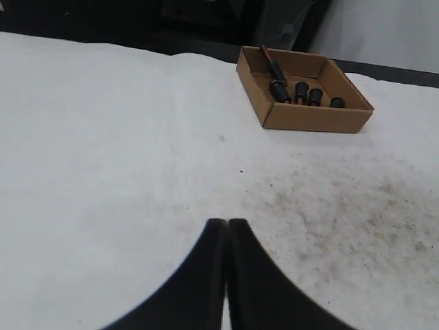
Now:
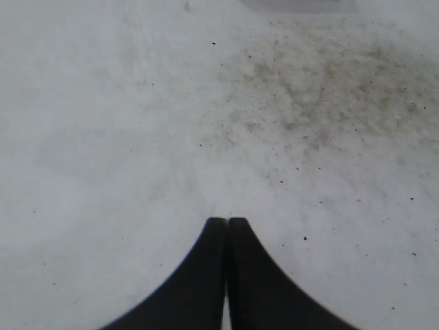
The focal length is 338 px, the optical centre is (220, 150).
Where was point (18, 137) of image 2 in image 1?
[75, 251]
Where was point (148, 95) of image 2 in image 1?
[182, 218]
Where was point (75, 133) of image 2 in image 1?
[119, 250]
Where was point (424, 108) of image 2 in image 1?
[432, 246]
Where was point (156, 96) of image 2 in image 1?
[188, 219]
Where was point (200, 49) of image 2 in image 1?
[229, 177]
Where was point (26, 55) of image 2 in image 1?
[91, 177]
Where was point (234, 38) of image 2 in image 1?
[259, 167]
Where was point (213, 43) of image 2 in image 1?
[241, 171]
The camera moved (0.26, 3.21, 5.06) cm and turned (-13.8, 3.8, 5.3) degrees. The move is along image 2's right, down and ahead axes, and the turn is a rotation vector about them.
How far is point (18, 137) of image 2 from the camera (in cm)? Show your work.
Same point in image 1: (75, 251)
Lens distortion: small
Without the rotation = (75, 251) rotated by (13.8, -3.8, -5.3) degrees = (61, 182)
Disparity in y = 182 − 137 = 45 px
Pixels from centre = 182 − 150 = 32 px
Depth = (focal length × move down − pixels from centre × move ahead) ÷ disparity = (338 × 3.21 − 32 × 5.06) ÷ 45 = (1084.98 − 161.92) ÷ 45 = 923.06 ÷ 45 = 20.5 cm
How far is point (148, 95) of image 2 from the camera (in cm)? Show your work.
Same point in image 1: (182, 218)
Lens distortion: small
Without the rotation = (182, 218) rotated by (13.8, -3.8, -5.3) degrees = (163, 140)
Disparity in y = 140 − 95 = 45 px
Pixels from centre = 140 − 150 = -10 px
Depth = (focal length × move down − pixels from centre × move ahead) ÷ disparity = (338 × 3.21 − (-10) × 5.06) ÷ 45 = (1084.98 − (-50.6)) ÷ 45 = 1135.58 ÷ 45 = 25.2 cm
